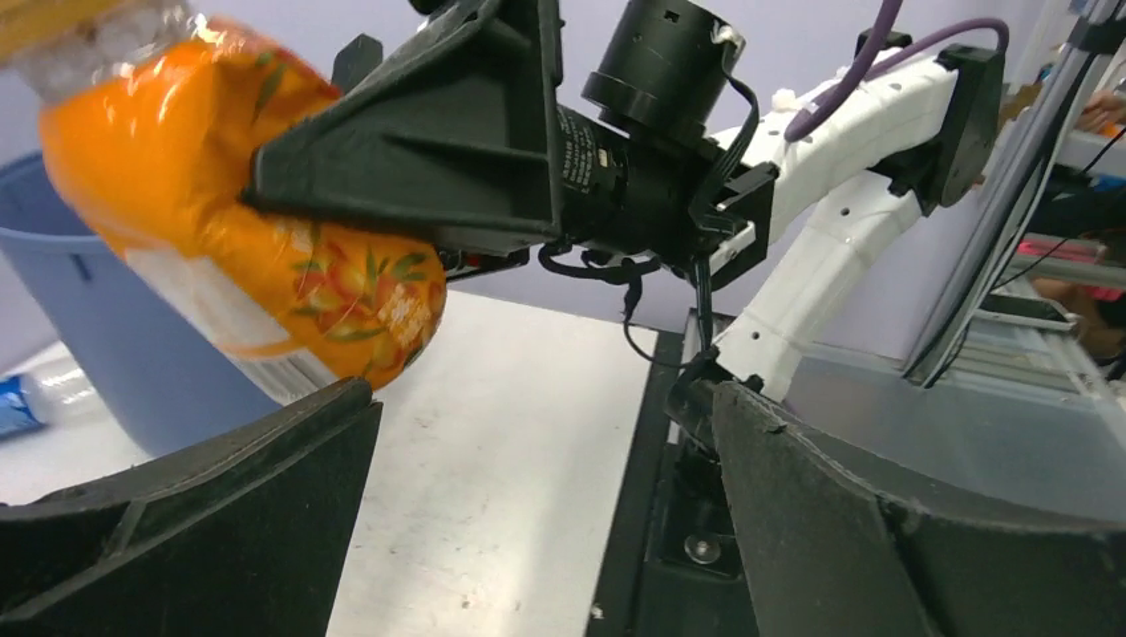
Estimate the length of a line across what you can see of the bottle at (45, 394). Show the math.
Actual size ≈ 6.2 cm
Opposite edges: (40, 365), (52, 425)
Size in the image = √((52 - 40)² + (425 - 365)²) = 61 px
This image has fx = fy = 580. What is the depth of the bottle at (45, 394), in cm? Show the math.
Distance from the camera = focal length × actual size / size in the image = 580 × 6.2 / 61 = 59.0 cm
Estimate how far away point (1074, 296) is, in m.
1.132
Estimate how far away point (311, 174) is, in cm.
13.0
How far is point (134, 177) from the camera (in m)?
0.108
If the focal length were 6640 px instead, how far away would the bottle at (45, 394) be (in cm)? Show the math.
Distance from the camera = focal length × actual size / size in the image = 6640 × 6.2 / 61 = 674.9 cm
